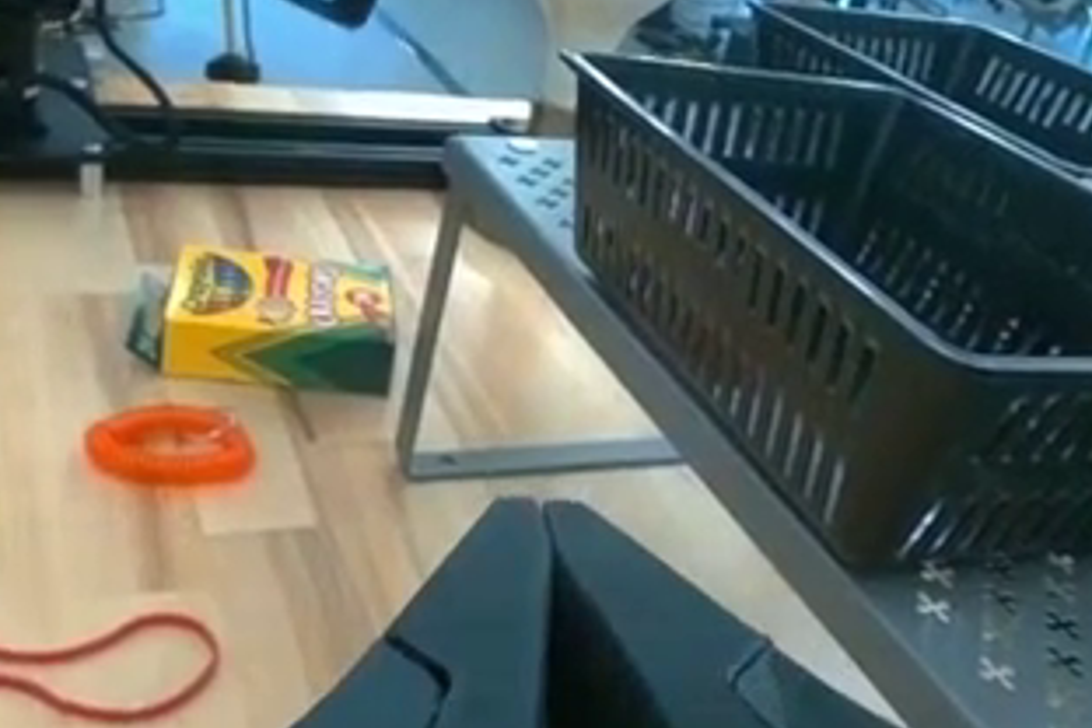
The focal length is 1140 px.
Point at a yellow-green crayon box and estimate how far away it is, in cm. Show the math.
Location: (274, 323)
Endpoints: (162, 308), (392, 330)
Apparent size = √((392 - 162)² + (330 - 308)²) = 231 px
Real size ≈ 9.6 cm
Distance from the camera = focal length × real size / apparent size = 1140 × 9.6 / 231 = 47.4 cm
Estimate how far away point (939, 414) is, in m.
0.187
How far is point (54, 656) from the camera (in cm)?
33.2
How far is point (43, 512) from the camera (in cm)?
38.8
